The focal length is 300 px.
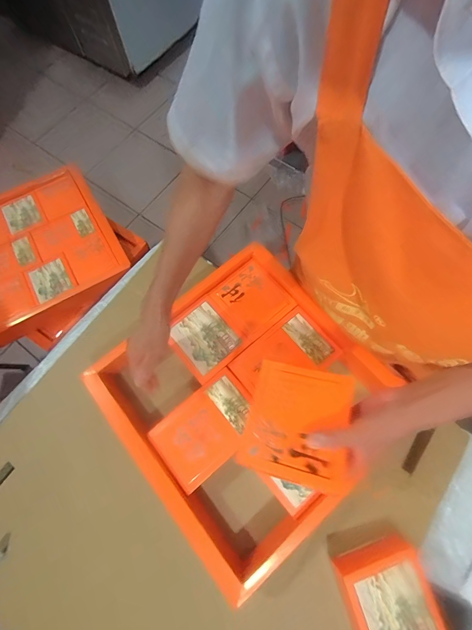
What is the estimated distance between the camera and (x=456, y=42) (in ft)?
0.346

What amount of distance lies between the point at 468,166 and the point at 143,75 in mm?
2284

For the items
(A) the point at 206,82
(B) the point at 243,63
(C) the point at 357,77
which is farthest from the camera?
(A) the point at 206,82

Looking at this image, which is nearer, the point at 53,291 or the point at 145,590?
the point at 145,590

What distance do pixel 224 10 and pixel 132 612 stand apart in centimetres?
62.5

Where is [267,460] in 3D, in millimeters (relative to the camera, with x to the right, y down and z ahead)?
(35, 158, 329)

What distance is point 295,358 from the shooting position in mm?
519

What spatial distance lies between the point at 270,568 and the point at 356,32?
21.67 inches

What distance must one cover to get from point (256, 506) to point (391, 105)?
0.541 metres

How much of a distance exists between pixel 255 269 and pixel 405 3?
446mm

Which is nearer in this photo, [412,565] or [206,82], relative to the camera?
[206,82]

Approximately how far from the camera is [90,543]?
43.7cm

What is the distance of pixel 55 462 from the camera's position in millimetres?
506

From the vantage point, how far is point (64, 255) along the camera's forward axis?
803 mm

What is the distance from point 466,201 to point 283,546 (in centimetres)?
47.0

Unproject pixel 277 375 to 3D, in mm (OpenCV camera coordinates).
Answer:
(52, 75, 375)

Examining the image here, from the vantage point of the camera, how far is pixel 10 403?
59.6 centimetres

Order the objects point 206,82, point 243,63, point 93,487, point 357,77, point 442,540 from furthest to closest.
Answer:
point 442,540 → point 93,487 → point 206,82 → point 243,63 → point 357,77

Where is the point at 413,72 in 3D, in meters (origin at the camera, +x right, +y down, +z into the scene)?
(0.082, -0.113, 0.140)

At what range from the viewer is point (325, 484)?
30.8cm

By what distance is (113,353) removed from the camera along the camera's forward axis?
1.659 ft

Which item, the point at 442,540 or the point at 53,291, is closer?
the point at 442,540

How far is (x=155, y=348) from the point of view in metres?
0.420
